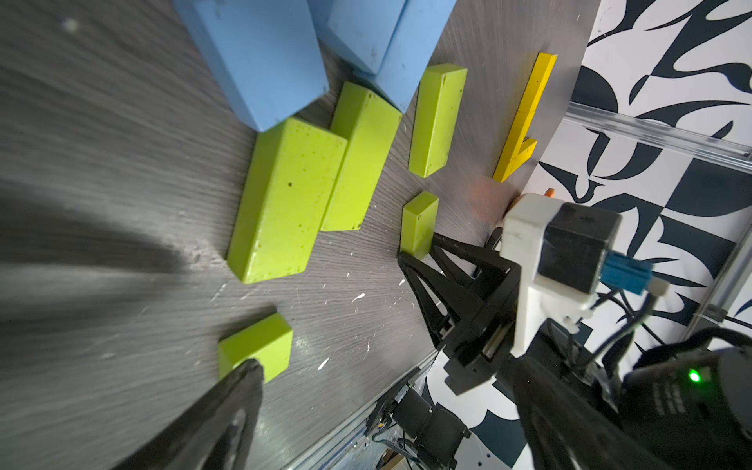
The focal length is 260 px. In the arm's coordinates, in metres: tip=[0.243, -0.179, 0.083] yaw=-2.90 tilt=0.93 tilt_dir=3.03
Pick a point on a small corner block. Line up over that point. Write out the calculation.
Small corner block: at (262, 343)
Going straight down, the gripper lands at: (270, 272)
Error right in the image: about -0.020 m
Error up in the image: about -0.021 m
Image right, in the arm's axes = (cos(yaw), sin(yaw)) = (cos(-2.90), sin(-2.90)) = (-0.971, -0.239)
Image up, in the arm's axes = (-sin(yaw), cos(yaw)) = (0.239, -0.971)
Move = error right * image right + error up * image up = -0.020 * (-0.971, -0.239) + (-0.021) * (0.239, -0.971) = (0.014, 0.025) m
Target = tip + move = (0.243, -0.179) + (0.014, 0.025) = (0.257, -0.154) m
Distance to move = sqrt(0.014^2 + 0.025^2) = 0.029 m
Lined up before the move (within 0.02 m)? 0.029 >= 0.02, so no
